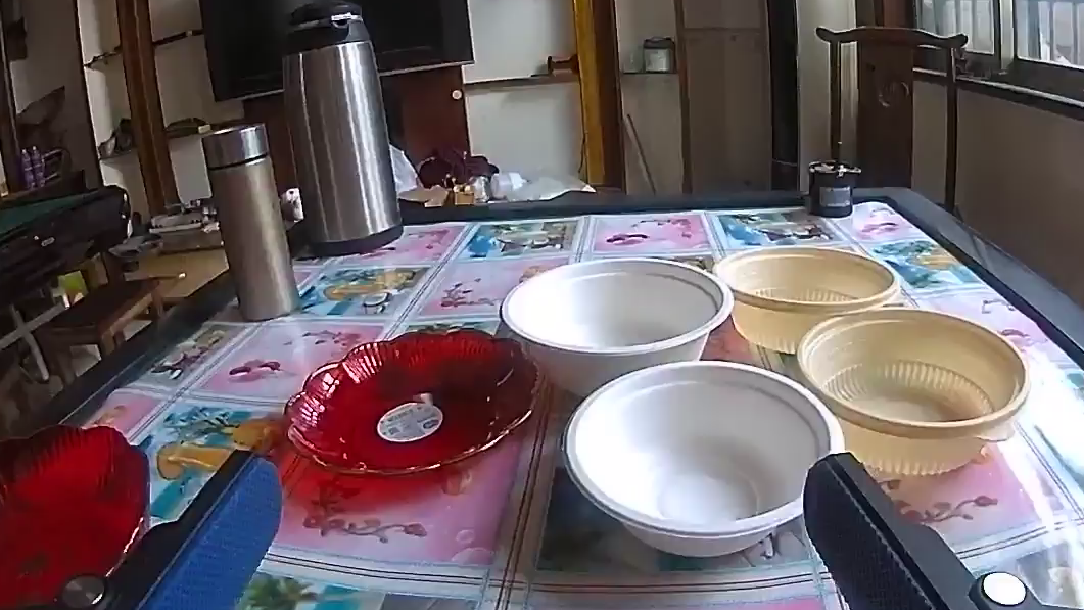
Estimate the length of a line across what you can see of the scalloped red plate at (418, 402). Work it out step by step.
True span ≈ 15.9 cm
Edges: (288, 434), (537, 372)
Apparent span = √((537 − 288)² + (434 − 372)²) = 257 px
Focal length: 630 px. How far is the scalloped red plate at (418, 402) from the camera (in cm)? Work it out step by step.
Depth = focal length × true span / apparent span = 630 × 15.9 / 257 = 39.0 cm
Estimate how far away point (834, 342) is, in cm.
35.7
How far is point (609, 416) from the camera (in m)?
0.314
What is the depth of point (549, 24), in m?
2.422
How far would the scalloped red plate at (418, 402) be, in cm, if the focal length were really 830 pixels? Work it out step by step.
Depth = focal length × true span / apparent span = 830 × 15.9 / 257 = 51.4 cm
